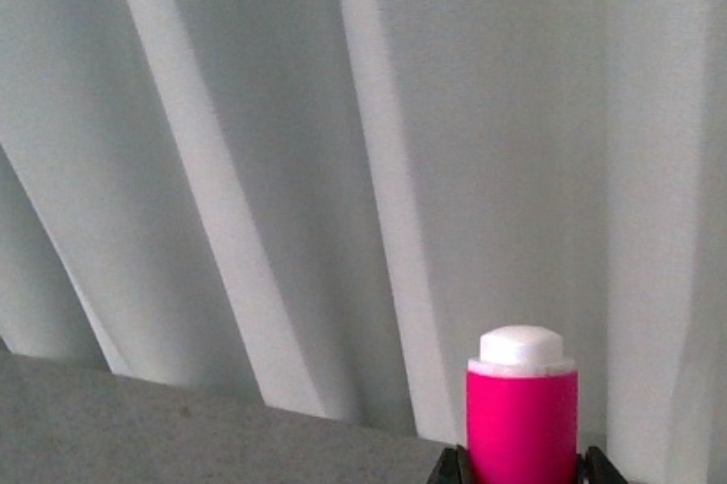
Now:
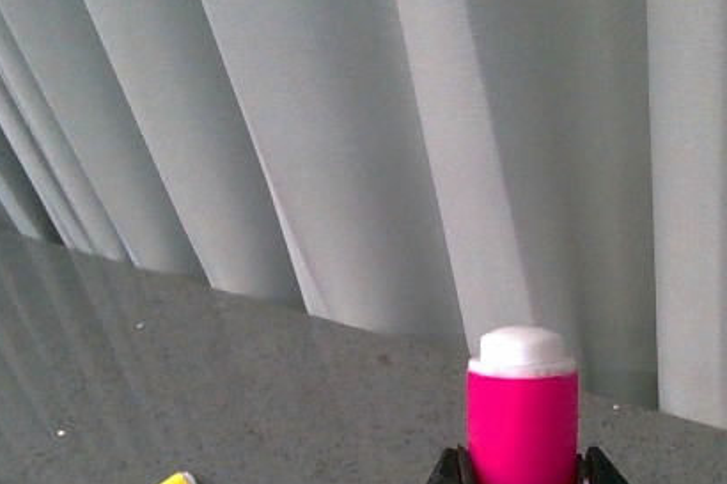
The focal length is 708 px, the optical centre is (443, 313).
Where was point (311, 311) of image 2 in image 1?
[114, 370]
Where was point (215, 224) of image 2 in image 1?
[9, 294]
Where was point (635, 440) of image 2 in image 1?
[394, 462]
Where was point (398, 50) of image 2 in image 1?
[174, 148]
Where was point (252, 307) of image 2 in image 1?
[55, 370]
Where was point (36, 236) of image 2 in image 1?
out of view
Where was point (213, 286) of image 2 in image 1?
[12, 351]
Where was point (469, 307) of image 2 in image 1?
[256, 361]
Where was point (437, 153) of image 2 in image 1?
[213, 239]
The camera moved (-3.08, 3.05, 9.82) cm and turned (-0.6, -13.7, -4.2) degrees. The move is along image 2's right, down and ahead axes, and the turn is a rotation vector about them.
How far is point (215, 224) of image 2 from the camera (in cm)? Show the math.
Same point in image 1: (9, 294)
Lens distortion: small
Without the rotation = (9, 294) rotated by (0.6, 13.7, 4.2) degrees = (218, 266)
Disparity in y = 266 - 224 = 42 px
Pixels from centre = 266 - 313 = -47 px
Depth = (focal length · move down - pixels from centre · move ahead) / disparity = (708 · 3.05 - (-47) · 9.82) / 42 = (2159.4 - (-461.54)) / 42 = 2620.94 / 42 = 62.4 cm
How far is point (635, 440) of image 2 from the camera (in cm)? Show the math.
Same point in image 1: (394, 462)
Lens distortion: small
Without the rotation = (394, 462) rotated by (0.6, 13.7, 4.2) degrees = (554, 458)
Disparity in x = 554 - 635 = -81 px
Pixels from centre = 554 - 443 = 111 px
Depth = (focal length · move right - pixels from centre · move ahead) / disparity = (708 · (-3.08) - 111 · 9.82) / (-81) = (-2180.64 - 1090.02) / (-81) = -3270.66 / (-81) = 40.4 cm
